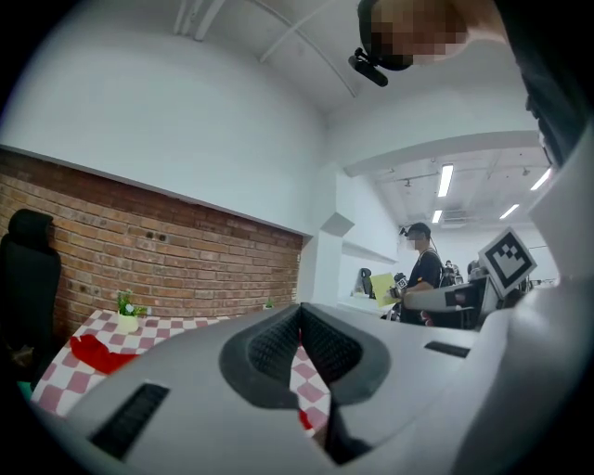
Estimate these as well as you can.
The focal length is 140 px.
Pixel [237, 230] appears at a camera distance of 90.6 centimetres.
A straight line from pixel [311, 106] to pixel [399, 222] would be 522.6 centimetres long.
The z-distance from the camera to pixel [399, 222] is 475.4 centimetres.
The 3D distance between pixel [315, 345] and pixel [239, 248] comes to 92.0 centimetres.
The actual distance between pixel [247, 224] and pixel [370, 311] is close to 136.7 centimetres.
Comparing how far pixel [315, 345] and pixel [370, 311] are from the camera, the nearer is pixel [315, 345].
